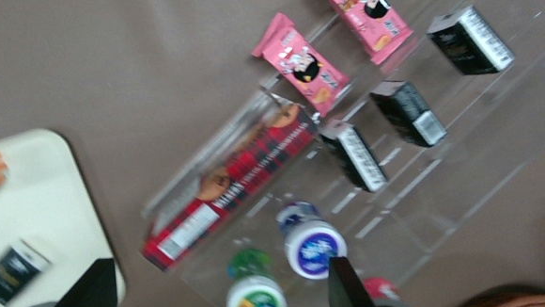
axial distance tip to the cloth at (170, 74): not in frame
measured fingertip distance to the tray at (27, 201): 44 centimetres
